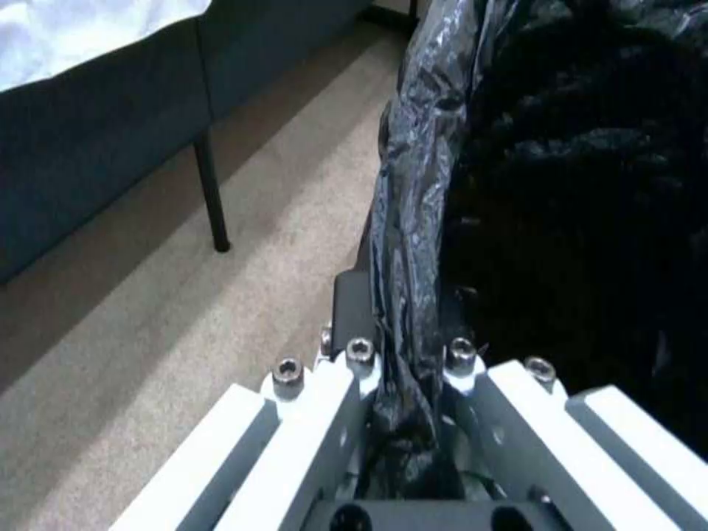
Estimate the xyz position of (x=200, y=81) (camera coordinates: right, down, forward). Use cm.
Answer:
(-20.5, -18.4, 47.9)

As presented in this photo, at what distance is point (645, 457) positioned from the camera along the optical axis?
0.206ft

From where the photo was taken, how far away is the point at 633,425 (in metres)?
0.069

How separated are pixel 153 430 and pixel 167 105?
31.5cm

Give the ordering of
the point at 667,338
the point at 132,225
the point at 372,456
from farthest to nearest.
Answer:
1. the point at 132,225
2. the point at 667,338
3. the point at 372,456

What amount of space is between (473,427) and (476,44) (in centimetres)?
8.9

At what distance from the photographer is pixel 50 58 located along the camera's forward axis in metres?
0.285

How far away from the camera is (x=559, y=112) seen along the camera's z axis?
7.16 inches

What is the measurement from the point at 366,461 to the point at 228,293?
55.6cm

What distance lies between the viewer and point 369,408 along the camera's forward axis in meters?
0.091

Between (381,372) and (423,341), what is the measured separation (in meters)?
0.012

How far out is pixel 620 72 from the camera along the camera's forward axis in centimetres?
16.9

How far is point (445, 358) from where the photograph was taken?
9.3 centimetres

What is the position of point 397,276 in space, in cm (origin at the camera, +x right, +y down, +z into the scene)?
(1.2, 0.2, 9.8)

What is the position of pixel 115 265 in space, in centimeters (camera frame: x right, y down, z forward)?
(-41.4, 0.1, 62.2)

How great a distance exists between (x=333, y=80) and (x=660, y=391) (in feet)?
3.343

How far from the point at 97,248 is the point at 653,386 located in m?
0.771

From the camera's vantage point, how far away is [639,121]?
0.178 m

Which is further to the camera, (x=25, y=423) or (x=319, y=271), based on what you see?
(x=319, y=271)

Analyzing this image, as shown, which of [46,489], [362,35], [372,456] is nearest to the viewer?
[372,456]

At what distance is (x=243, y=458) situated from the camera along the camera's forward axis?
71 millimetres

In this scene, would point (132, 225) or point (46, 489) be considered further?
point (132, 225)

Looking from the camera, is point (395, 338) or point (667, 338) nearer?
point (395, 338)
